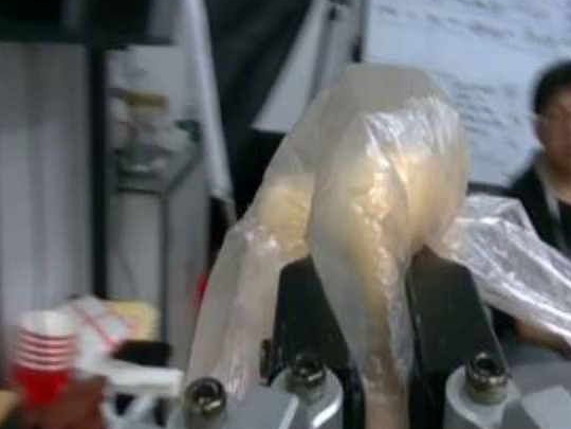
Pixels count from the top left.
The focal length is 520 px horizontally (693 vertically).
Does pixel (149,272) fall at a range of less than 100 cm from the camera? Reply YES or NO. NO.
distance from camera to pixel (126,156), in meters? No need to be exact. 1.75 m.
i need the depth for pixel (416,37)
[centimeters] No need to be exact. 232 cm.
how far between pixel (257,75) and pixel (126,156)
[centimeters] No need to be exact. 74 cm.
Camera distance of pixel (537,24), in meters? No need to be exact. 2.31 m.
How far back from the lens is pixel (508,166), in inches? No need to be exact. 96 in.
